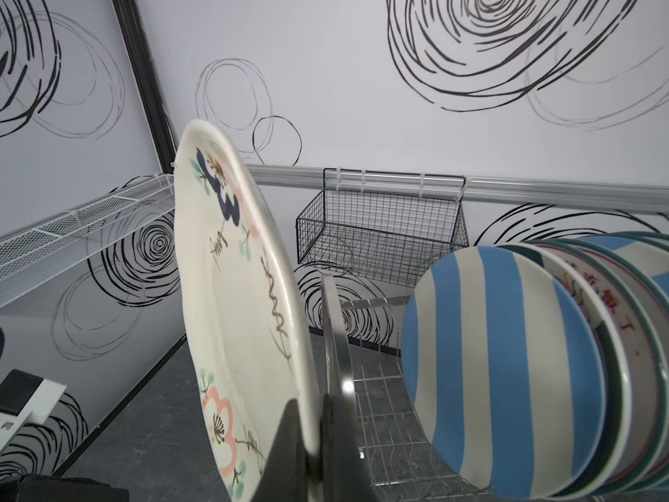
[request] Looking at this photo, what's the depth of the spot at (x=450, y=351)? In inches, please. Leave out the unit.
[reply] 12.5
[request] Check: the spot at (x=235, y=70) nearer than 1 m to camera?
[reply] Yes.
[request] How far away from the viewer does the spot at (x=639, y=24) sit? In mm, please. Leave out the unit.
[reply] 399
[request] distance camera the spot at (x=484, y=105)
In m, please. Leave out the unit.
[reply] 0.482
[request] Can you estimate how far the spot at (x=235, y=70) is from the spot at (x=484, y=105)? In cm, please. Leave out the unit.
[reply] 47.2
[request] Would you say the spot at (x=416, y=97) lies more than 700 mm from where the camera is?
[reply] No.
